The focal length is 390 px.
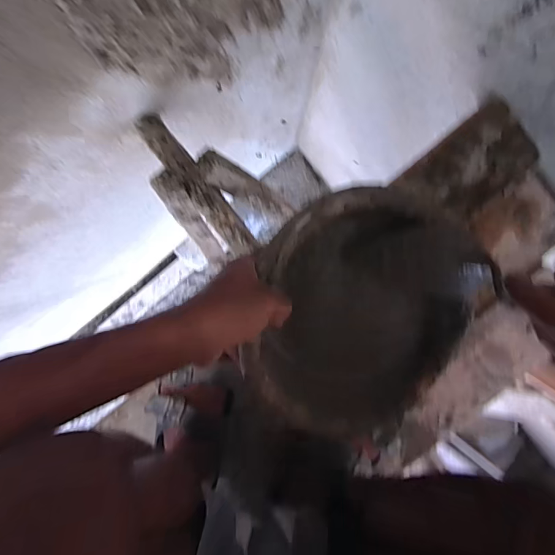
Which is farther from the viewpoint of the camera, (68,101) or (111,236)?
(111,236)

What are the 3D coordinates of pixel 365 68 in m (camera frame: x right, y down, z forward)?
(0.194, -0.459, 0.808)

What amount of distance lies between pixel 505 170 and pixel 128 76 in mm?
517

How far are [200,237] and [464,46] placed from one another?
496mm

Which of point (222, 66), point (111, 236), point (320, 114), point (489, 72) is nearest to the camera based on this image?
point (489, 72)

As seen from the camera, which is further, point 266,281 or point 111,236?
point 111,236

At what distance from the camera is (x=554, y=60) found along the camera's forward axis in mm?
405

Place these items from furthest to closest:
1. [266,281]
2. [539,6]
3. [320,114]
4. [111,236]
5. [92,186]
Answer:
[320,114], [111,236], [92,186], [539,6], [266,281]

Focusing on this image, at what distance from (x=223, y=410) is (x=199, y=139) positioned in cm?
59.0

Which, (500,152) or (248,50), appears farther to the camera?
(248,50)

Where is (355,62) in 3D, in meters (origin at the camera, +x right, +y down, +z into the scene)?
(0.176, -0.480, 0.823)

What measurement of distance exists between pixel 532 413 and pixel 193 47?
6.742 ft

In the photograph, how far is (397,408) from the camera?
17.07 inches

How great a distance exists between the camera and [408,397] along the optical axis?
0.436m

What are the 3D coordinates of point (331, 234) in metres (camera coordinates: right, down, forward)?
(0.063, -0.050, 0.431)

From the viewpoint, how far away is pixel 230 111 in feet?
2.785

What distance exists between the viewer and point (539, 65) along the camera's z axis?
424 mm

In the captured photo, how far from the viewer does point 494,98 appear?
523 millimetres

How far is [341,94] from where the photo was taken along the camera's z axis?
103.4cm

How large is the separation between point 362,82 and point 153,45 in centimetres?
57.1

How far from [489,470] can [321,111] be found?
89.31 inches

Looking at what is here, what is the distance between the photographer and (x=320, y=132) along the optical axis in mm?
1536

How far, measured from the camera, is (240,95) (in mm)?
800
